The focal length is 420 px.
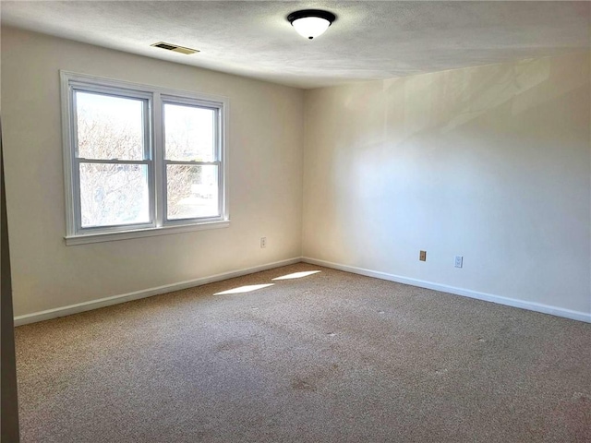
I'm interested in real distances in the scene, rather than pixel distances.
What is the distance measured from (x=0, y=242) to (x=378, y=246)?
4.31 metres

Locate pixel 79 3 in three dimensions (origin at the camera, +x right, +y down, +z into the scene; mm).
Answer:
(-1335, -1352, 2613)

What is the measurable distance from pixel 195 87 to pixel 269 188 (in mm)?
1521

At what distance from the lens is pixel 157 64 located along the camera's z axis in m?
4.04

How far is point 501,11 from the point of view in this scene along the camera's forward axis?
8.49 ft

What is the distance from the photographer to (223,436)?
2080 millimetres

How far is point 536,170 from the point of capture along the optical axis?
3848mm

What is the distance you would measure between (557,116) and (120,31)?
145 inches

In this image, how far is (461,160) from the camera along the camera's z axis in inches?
170

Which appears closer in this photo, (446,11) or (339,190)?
(446,11)

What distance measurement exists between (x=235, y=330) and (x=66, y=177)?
75.0 inches

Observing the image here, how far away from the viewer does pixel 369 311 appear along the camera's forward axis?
12.8 feet

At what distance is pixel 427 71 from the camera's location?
4.36 metres

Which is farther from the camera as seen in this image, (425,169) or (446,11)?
(425,169)

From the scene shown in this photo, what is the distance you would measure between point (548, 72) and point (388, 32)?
170cm

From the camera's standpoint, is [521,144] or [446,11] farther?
[521,144]

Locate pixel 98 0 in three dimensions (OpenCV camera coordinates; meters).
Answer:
(-1.20, -1.34, 2.56)

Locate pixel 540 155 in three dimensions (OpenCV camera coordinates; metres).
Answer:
(2.22, -0.60, 3.82)

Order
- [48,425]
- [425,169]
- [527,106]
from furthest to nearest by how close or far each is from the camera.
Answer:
1. [425,169]
2. [527,106]
3. [48,425]

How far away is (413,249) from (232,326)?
2.31m

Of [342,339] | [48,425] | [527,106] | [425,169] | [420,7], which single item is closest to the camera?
[48,425]

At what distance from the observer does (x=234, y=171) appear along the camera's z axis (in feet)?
15.9

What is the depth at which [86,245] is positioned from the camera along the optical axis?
372cm
